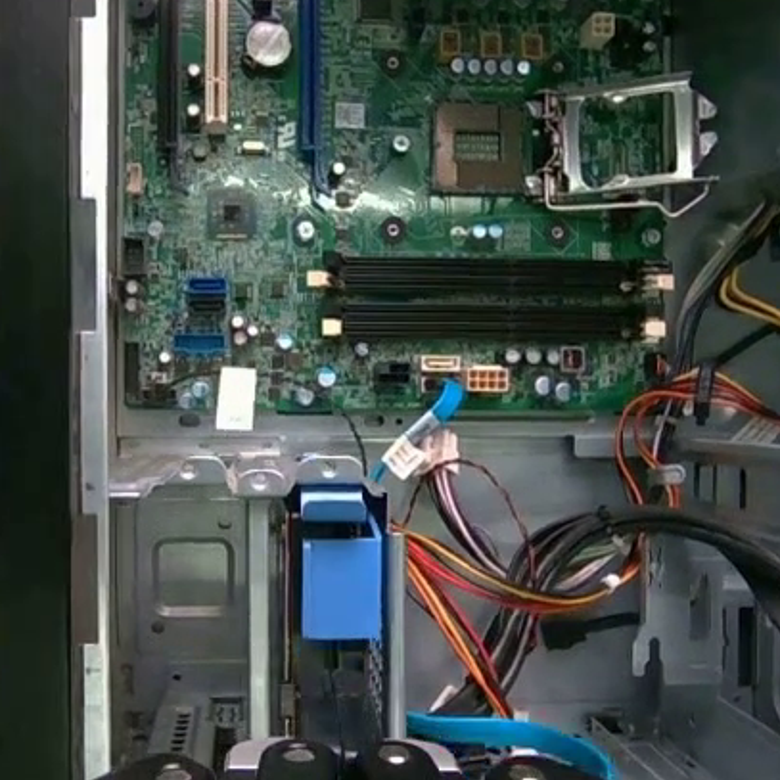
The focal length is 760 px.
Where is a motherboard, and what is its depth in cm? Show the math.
Position in the image: (368, 213)
Endpoints: (126, 174), (691, 179)
Span in pixels = sqrt((691 - 126)**2 + (179 - 174)**2) = 565 px
Physical span ~ 24.1 cm
Depth = focal length * physical span / span in pixels = 760 * 24.1 / 565 = 32.4 cm
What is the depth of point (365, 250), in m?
0.337
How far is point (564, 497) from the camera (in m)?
0.353
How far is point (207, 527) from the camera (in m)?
0.349
